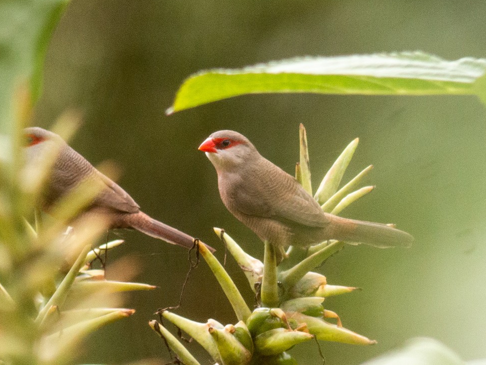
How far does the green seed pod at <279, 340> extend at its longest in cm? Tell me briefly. Best guess, 2.4 cm.
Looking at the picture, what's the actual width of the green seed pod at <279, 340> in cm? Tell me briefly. 1.0 cm or so.
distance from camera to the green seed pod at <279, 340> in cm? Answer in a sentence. It's 35.0 cm away.
